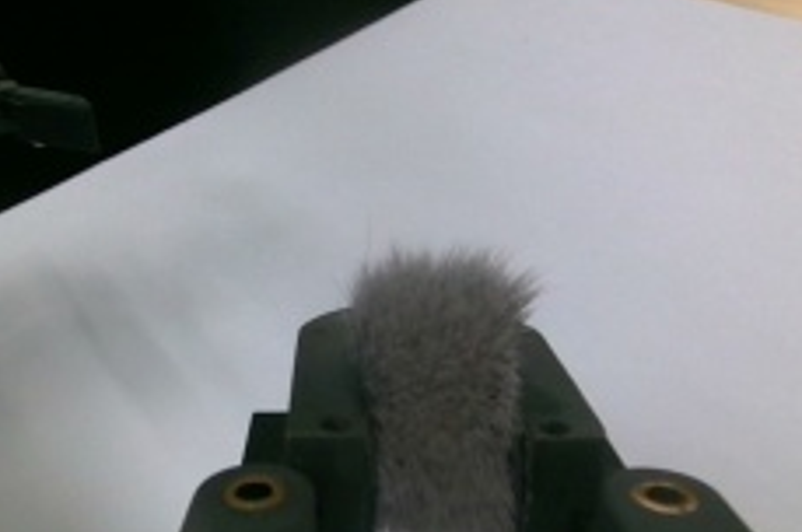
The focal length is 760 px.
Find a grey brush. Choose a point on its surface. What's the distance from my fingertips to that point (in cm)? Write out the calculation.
Where the fingertips would meet: pixel (405, 371), depth ≈ 11.2 cm
Grey brush: pixel (446, 505), depth ≈ 8.1 cm
Forward = object depth - fingertip depth = 8.1 - 11.2 = -3.1 cm
Right of the fingertips ≈ 0.2 cm
Down from the fingertips ≈ 1.3 cm
Total distance = sqrt(forward^2 + right^2 + down^2) = sqrt((-3.1)^2 + 0.2^2 + 1.3^2) = 3.4 cm
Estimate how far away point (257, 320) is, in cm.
37.2
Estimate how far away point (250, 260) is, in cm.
40.9
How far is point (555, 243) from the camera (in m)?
0.351
